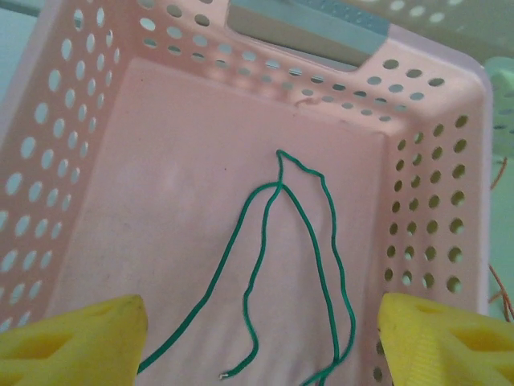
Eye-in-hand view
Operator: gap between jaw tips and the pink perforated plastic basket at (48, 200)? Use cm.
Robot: It measures 11.3 centimetres.
